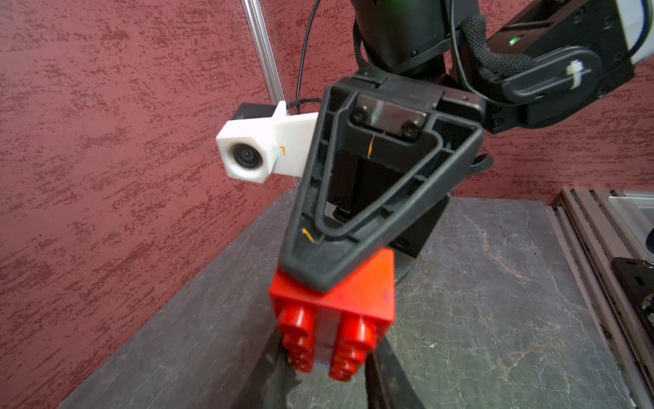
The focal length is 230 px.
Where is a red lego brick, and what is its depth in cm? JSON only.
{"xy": [335, 326], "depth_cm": 6.2}
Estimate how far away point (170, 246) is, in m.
0.50
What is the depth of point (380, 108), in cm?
9.1
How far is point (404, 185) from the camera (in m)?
0.07
